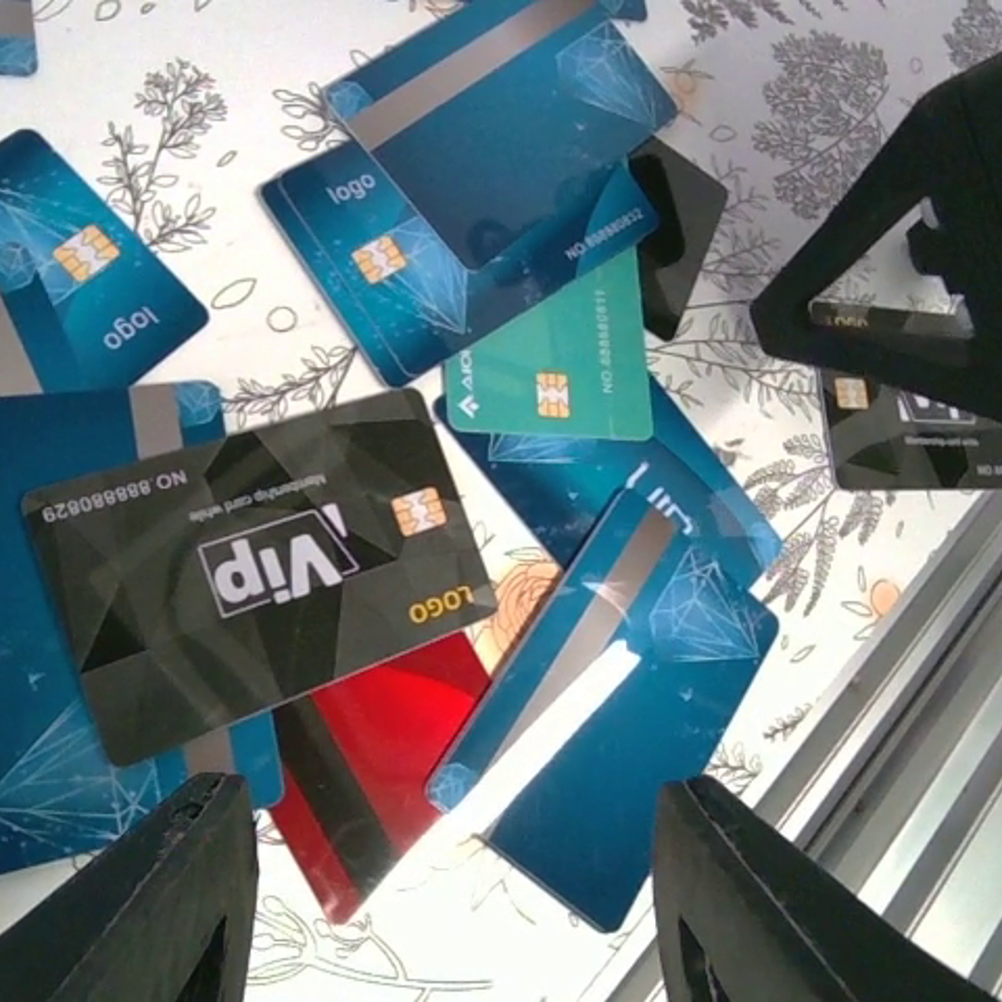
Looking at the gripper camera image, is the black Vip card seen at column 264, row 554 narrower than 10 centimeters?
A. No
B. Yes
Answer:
B
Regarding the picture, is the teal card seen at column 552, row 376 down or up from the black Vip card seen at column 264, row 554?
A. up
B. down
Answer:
A
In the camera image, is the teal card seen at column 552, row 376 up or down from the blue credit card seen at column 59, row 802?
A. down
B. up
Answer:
B
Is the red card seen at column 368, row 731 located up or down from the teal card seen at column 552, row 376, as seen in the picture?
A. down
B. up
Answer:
A
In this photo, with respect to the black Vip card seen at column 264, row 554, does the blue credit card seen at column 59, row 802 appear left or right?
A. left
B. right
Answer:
A
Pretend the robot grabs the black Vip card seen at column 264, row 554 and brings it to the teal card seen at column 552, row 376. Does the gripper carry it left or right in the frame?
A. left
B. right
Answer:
B
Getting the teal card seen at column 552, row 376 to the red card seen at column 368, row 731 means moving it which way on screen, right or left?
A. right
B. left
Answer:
B
